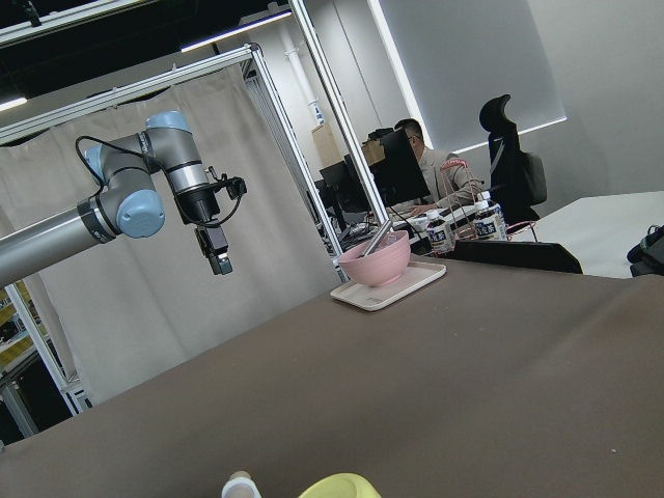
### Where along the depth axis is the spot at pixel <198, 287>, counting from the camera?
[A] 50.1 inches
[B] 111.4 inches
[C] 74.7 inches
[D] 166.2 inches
C

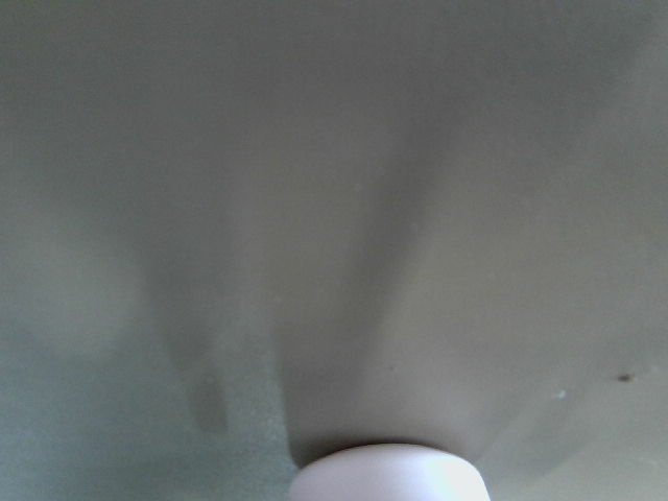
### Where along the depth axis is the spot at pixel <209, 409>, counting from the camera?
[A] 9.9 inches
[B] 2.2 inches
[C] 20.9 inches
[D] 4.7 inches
D

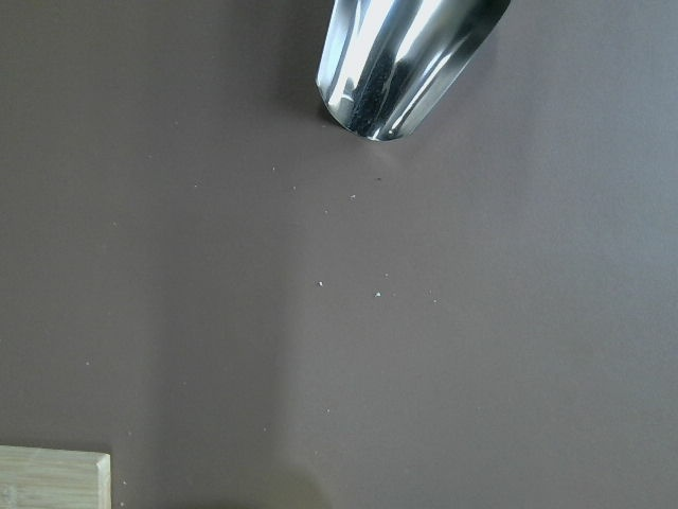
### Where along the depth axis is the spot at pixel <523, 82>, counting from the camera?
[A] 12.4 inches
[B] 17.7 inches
A

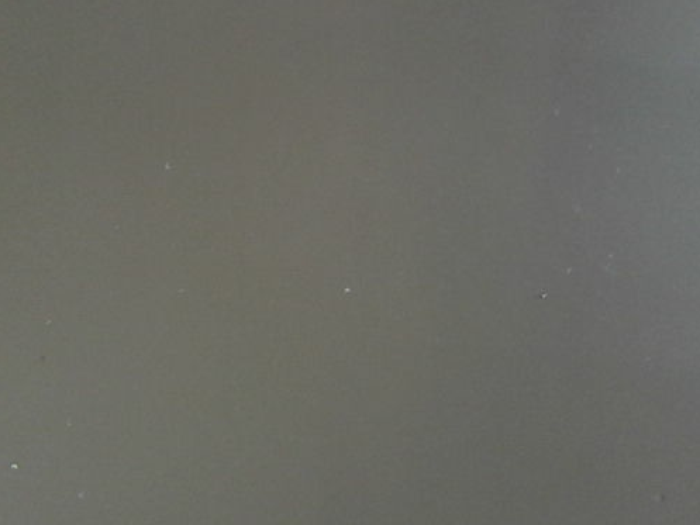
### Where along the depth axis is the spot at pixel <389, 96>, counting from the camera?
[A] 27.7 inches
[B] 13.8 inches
B

